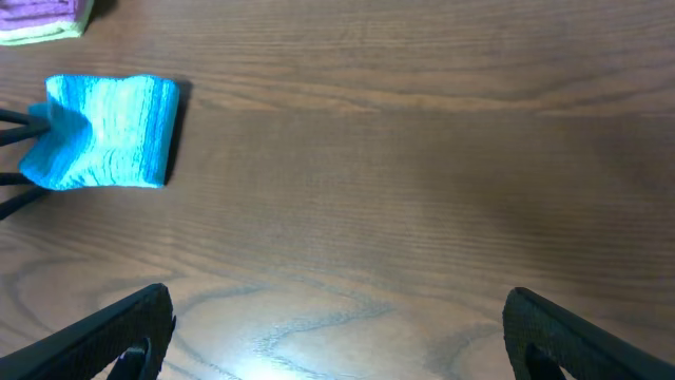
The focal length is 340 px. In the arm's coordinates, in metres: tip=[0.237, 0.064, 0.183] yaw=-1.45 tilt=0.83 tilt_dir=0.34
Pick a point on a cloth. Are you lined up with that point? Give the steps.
Cloth: at (101, 148)
Where the gripper would land if it went straight down: (392, 320)
Offset right in the image ≈ -0.284 m
Offset up in the image ≈ 0.164 m
Image right, in the arm's axes = (cos(yaw), sin(yaw)) = (cos(-1.45), sin(-1.45)) = (0.121, -0.993)
Image up, in the arm's axes = (-sin(yaw), cos(yaw)) = (0.993, 0.121)
Move = offset right × image right + offset up × image up = -0.284 × (0.121, -0.993) + 0.164 × (0.993, 0.121) = (0.128, 0.302) m
Target = tip + move = (0.237, 0.064) + (0.128, 0.302) = (0.365, 0.366) m
Distance to move = √(0.128² + 0.302²) = 0.328 m
Lined up (within 0.02 m)? 0.328 ≥ 0.02, so no
